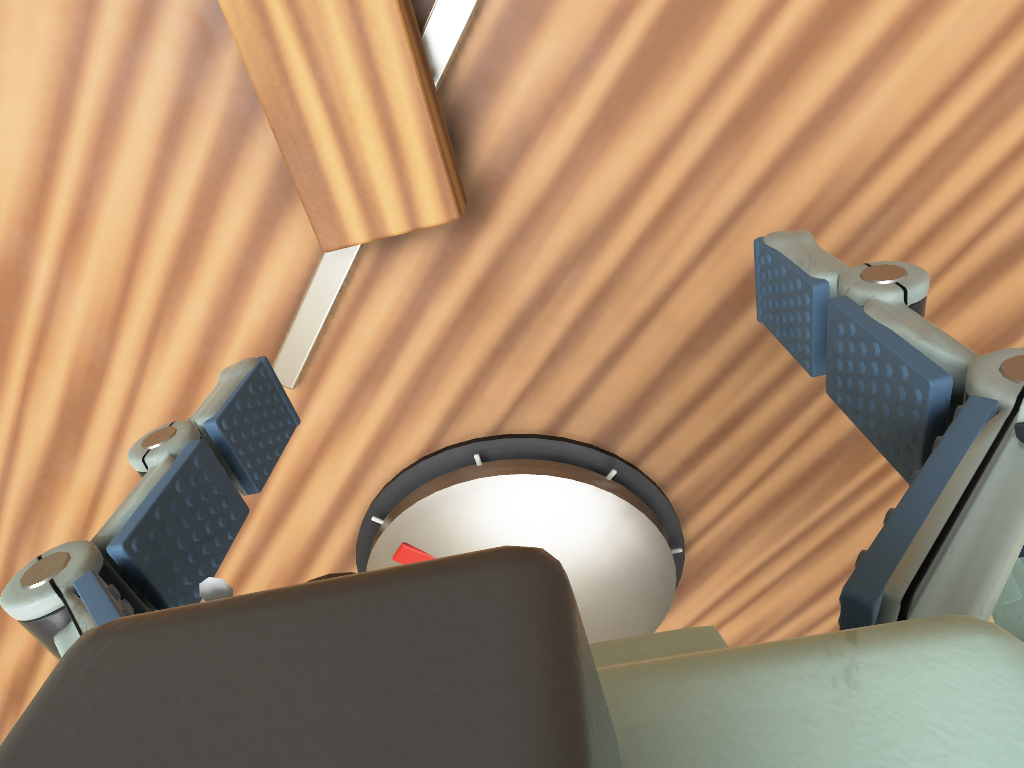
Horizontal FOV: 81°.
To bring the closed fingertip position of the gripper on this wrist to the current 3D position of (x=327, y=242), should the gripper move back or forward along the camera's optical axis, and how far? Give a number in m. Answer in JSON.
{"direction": "forward", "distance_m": 0.071}

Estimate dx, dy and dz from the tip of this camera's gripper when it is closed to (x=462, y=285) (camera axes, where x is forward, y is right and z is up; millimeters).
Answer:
(116, -23, 34)

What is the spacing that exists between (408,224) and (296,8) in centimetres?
7.9

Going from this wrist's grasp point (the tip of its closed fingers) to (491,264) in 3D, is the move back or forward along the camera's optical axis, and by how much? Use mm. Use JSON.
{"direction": "forward", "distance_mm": 111}

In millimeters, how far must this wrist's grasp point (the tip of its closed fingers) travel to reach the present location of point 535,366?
140

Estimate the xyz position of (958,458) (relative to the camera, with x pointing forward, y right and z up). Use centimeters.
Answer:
(8.0, 6.0, -1.0)

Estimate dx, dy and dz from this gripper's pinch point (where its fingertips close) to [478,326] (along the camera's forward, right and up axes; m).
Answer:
(0.128, -0.016, 0.015)

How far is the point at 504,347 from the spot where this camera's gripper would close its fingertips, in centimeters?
13.4

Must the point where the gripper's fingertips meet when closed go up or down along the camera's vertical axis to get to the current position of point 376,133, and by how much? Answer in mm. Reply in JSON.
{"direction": "up", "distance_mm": 79}

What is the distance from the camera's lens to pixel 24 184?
263 millimetres

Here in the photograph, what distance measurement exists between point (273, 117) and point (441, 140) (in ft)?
0.202

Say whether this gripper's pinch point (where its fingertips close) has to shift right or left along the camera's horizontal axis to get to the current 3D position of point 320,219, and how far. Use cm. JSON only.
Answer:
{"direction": "left", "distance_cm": 7.5}

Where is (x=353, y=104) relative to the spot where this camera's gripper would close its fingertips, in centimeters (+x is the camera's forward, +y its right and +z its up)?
(4.5, -5.6, 8.8)

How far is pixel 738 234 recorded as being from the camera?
10.84 inches

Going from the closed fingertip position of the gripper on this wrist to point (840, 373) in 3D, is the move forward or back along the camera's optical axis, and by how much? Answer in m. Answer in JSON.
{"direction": "back", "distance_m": 0.047}

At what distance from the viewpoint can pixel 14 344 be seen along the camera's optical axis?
304mm

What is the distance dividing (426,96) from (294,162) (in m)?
0.057

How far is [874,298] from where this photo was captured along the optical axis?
0.388 feet

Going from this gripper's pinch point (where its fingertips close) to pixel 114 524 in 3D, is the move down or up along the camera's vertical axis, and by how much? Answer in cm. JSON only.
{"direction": "down", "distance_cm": 4.2}

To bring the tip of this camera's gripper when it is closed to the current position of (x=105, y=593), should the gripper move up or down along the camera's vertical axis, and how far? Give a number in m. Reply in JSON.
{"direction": "down", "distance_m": 0.049}
